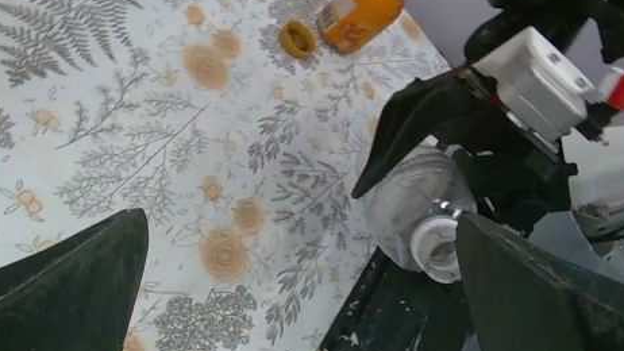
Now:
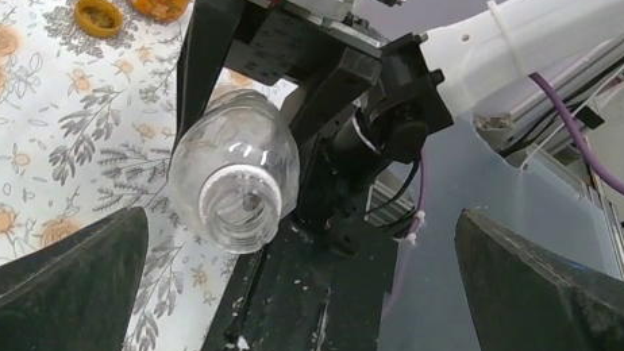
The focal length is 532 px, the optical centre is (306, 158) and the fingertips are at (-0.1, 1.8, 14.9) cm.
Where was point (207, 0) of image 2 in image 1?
[446, 90]
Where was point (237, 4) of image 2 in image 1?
[465, 96]
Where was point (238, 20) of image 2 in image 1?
[463, 109]
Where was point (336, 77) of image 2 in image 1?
[519, 168]
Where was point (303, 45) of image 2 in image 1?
[493, 129]
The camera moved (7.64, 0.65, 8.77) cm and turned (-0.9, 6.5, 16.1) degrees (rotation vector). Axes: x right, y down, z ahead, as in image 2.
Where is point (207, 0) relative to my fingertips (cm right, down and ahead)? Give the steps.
In image 1: (446, 90)
Lens distortion: small
Without the rotation = (446, 90) rotated by (0.9, -6.5, -16.1) degrees = (359, 56)
Shift in x = 359 - 207 = 152 px
Pixels from centre = 359 - 306 = 53 px
Depth = (focal length * move right - pixels from centre * move ahead) / shift = (532 * 7.64 - 53 * 8.77) / 152 = (4064.48 - 464.81) / 152 = 3599.67 / 152 = 23.7 cm
Right of the camera = (x - centre x) * depth / focal length = (207 - 306) * 23.7 / 532 = -4.4 cm
Down from the camera = (y - centre y) * depth / focal length = (0 - 158) * 23.7 / 532 = -7.0 cm
From the fingertips = (right, down, depth) - fingertips = (-4.4, -7.0, 23.7) - (-0.1, 1.8, 14.9) = (-4.3, -8.8, 8.8) cm
Would closing now pinch that exact spot? no
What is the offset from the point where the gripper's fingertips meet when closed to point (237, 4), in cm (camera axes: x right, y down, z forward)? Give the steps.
In image 1: (465, 96)
Lens distortion: small
Without the rotation = (465, 96) rotated by (0.9, -6.5, -16.1) degrees = (378, 57)
Shift in x = 378 - 237 = 141 px
Pixels from centre = 378 - 306 = 72 px
Depth = (focal length * move right - pixels from centre * move ahead) / shift = (532 * 7.64 - 72 * 8.77) / 141 = (4064.48 - 631.44) / 141 = 3433.04 / 141 = 24.3 cm
Right of the camera = (x - centre x) * depth / focal length = (237 - 306) * 24.3 / 532 = -3.2 cm
Down from the camera = (y - centre y) * depth / focal length = (4 - 158) * 24.3 / 532 = -7.0 cm
From the fingertips = (right, down, depth) - fingertips = (-3.2, -7.0, 24.3) - (-0.1, 1.8, 14.9) = (-3.1, -8.8, 9.4) cm
Would closing now pinch that exact spot? no
